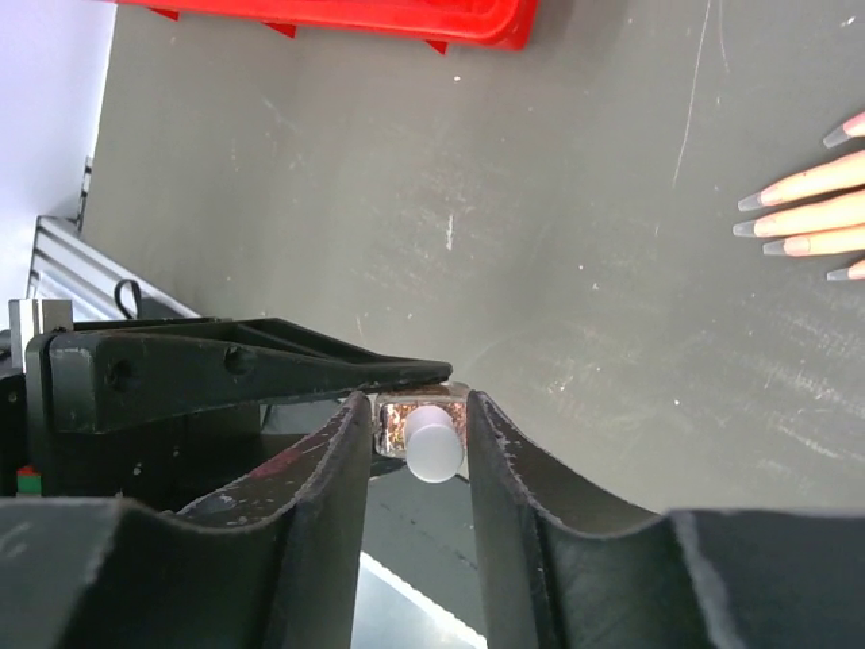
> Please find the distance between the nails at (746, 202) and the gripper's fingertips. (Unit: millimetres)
Roughly 281 mm.
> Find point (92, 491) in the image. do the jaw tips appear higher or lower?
Higher.
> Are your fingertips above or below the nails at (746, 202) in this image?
Below.
